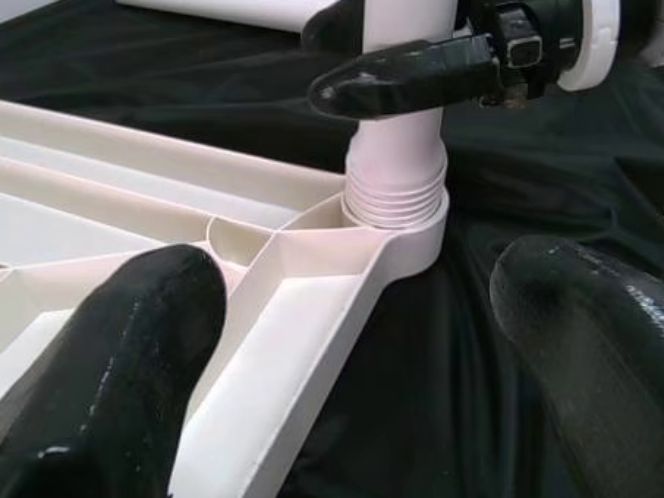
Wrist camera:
The camera is separated from the spot at (x=324, y=84) by 20cm.
The spot at (x=570, y=262) lies at a distance from the spot at (x=15, y=396) of about 7cm.
The camera is separated from the spot at (x=547, y=388) by 9cm.
The spot at (x=172, y=71) sits 43cm from the camera.
